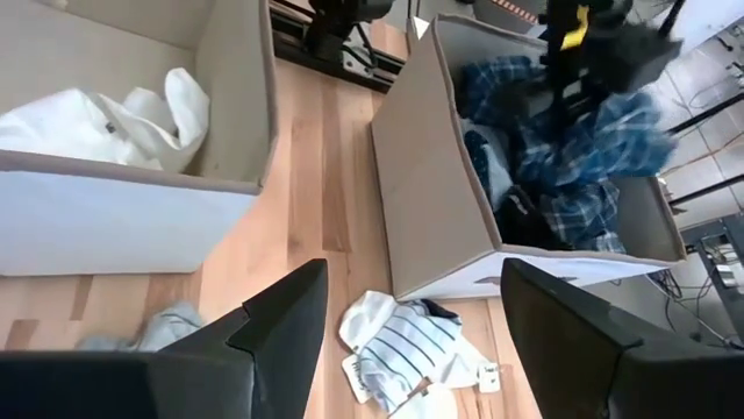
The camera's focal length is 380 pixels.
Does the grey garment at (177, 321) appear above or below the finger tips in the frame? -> Below
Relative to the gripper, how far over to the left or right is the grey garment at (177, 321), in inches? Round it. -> 7 in to the left
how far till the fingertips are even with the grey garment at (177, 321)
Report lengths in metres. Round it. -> About 0.19 m
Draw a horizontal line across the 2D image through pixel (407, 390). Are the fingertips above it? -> Yes
